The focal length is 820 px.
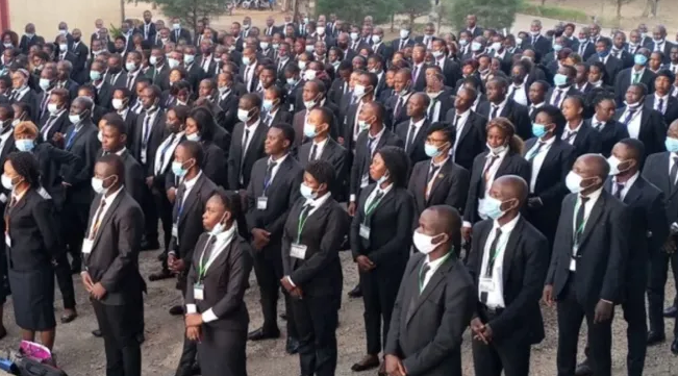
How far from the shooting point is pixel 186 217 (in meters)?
6.36

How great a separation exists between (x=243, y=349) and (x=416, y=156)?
3629 millimetres

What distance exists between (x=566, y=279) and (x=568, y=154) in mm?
2252

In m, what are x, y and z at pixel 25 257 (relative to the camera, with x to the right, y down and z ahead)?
(-2.41, 0.54, 6.32)

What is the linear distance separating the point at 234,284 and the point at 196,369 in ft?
5.30

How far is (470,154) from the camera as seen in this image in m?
8.65

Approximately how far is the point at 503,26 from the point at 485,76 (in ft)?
55.3

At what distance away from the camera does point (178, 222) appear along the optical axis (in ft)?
21.1

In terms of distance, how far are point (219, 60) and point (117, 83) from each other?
2.00 metres

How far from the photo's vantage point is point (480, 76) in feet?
42.3

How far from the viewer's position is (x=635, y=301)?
228 inches

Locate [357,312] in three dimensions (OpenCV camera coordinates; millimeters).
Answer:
(179, 1190, 7821)

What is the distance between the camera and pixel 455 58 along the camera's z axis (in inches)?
614

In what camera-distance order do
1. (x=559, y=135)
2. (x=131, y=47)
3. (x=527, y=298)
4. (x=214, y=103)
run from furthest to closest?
(x=131, y=47), (x=214, y=103), (x=559, y=135), (x=527, y=298)

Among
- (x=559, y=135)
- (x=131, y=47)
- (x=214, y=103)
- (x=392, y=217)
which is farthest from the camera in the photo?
(x=131, y=47)

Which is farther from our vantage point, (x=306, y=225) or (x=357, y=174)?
(x=357, y=174)

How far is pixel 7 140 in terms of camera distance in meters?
7.89

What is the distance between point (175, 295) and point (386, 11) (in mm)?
22558

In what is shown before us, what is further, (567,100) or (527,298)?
(567,100)

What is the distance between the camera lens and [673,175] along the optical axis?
6566mm

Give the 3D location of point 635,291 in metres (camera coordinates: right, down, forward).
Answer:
(2.07, 0.72, 5.72)

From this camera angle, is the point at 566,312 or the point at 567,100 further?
the point at 567,100

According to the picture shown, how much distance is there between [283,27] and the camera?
2065 cm
